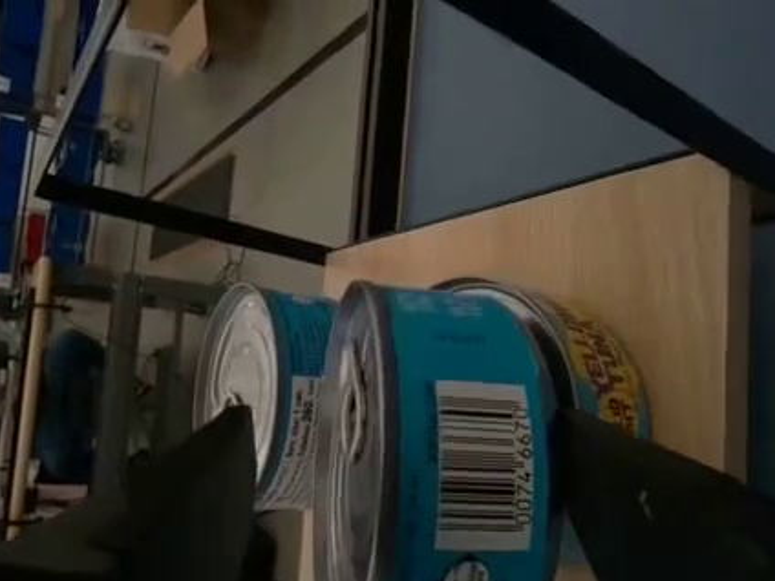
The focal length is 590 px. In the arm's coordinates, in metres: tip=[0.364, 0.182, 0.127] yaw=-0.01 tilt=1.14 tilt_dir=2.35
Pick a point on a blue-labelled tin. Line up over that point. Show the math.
Blue-labelled tin: pixel (262, 357)
Spot straight below the gripper: (445, 439)
Gap right in the picture ≈ -0.094 m
Gap up in the picture ≈ 0.041 m
Picture right, in the arm's axes = (cos(yaw), sin(yaw)) = (cos(-0.01), sin(-0.01)) = (1.000, -0.010)
Picture up, in the arm's axes = (-sin(yaw), cos(yaw)) = (0.010, 1.000)
Move = gap right × picture right + gap up × picture up = -0.094 × (1.000, -0.010) + 0.041 × (0.010, 1.000) = (-0.094, 0.042) m
New position = tip + move = (0.364, 0.182) + (-0.094, 0.042) = (0.270, 0.224) m
Distance to move = √((-0.094)² + 0.042²) = 0.103 m
Lined up before the move (within 0.02 m)? 0.103 ≥ 0.02, so no
